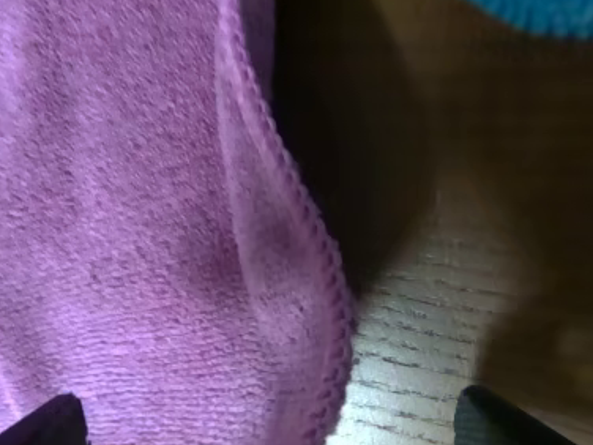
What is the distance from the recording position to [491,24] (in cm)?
8.6

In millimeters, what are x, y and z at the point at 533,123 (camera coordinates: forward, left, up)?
(87, -39, 16)

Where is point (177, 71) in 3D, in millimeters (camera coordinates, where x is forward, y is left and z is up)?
(103, 24, 30)

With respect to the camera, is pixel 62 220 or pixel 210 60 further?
pixel 62 220

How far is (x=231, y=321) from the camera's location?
0.358 feet

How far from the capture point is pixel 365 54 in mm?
94

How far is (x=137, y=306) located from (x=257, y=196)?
46 millimetres

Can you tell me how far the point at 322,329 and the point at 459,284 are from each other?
2.7 centimetres

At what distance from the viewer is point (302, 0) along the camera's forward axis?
96 mm

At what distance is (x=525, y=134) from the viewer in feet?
0.289

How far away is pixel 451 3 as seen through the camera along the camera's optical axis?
87 millimetres

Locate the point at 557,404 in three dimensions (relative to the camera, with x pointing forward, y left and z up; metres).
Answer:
(0.096, -0.048, -0.034)

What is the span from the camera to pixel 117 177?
113 mm

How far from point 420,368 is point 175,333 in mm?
54

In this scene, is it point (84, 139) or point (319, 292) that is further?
point (84, 139)

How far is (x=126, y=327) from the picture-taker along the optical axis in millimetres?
121

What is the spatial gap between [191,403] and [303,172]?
6.1cm

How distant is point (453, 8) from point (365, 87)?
1.9 cm

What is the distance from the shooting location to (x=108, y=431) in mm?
129

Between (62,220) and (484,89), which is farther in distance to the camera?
(62,220)

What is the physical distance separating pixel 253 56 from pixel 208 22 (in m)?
0.020
